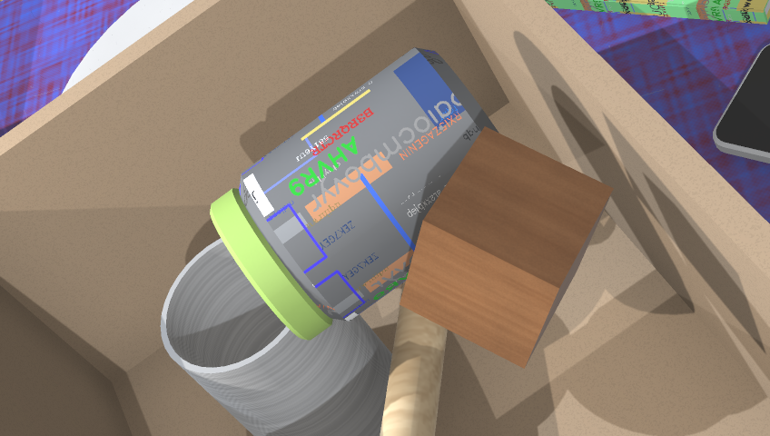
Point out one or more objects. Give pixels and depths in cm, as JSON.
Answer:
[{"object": "mug", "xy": [281, 374], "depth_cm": 61.2}, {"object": "cube", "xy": [503, 245], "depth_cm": 47.5}]

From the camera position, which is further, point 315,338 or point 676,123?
point 676,123

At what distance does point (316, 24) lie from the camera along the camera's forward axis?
0.684 meters

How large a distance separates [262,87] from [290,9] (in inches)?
1.77

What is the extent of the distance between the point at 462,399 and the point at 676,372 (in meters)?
0.105

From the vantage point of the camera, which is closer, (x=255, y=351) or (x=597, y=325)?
(x=597, y=325)

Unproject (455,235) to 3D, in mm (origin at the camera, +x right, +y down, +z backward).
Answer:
(24, 6, -475)

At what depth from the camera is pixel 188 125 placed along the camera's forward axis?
689 millimetres

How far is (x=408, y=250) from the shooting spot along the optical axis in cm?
55.1

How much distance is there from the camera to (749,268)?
0.456 m

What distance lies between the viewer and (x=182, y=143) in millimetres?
695

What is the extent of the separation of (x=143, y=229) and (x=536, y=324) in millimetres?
295

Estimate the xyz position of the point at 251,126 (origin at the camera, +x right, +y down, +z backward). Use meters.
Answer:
(-0.069, -0.047, -0.706)

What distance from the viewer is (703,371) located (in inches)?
24.41

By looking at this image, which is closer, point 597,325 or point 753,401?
point 753,401

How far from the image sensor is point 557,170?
50.0 centimetres

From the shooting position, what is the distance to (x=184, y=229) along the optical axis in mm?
729

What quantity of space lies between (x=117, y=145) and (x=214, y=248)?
0.076m
